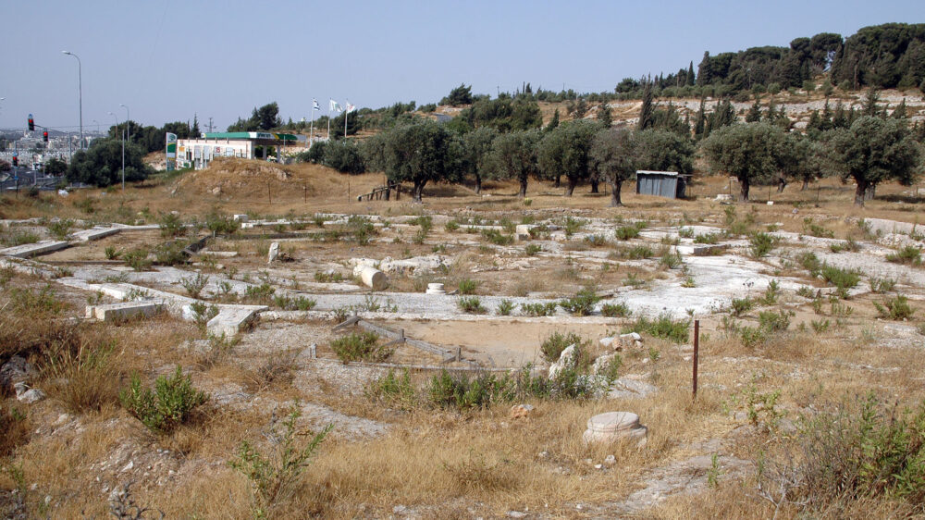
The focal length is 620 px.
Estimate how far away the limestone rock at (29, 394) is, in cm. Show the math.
Edges: (14, 384), (44, 397)
Real span ≈ 34.9 cm
Span in pixels = √((44 - 14)² + (397 - 384)²) = 33 px
Distance from the camera = focal length × real span / span in pixels = 620 × 34.9 / 33 = 655.7 cm
